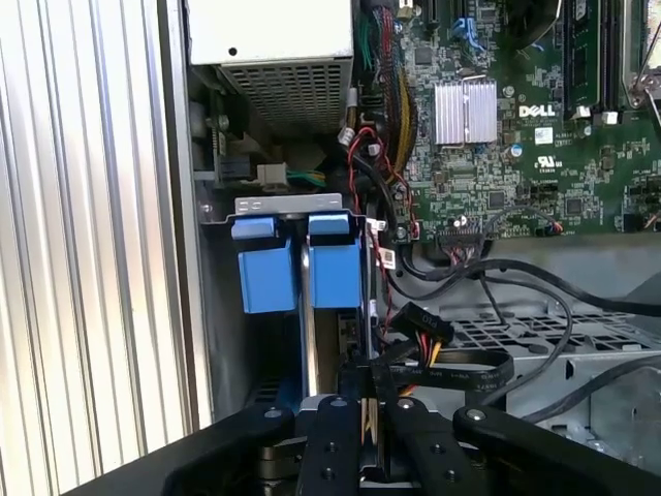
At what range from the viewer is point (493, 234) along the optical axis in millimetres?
307

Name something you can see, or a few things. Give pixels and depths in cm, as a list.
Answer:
- disk (337, 351): 18.1 cm

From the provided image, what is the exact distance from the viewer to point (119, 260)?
0.326 metres

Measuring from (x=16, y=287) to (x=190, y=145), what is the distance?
0.881 ft

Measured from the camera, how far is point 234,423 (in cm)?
9.8

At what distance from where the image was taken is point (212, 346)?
0.606 feet

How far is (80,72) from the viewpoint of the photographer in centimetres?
31.4

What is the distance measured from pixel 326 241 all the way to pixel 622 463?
0.395 feet

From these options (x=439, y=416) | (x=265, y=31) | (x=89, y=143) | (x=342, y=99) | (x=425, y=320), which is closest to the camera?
(x=439, y=416)

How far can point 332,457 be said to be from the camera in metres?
0.082

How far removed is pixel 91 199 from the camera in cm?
32.2

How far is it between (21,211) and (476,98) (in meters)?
0.361

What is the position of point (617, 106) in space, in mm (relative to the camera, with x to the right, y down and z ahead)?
(202, -103, 285)

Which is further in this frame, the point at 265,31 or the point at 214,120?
the point at 214,120

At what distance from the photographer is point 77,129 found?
0.318m

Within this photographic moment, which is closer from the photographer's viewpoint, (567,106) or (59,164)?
(567,106)

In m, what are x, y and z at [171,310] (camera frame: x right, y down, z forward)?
(-0.128, 0.046, 0.330)

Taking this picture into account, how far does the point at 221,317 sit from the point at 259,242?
0.157 feet
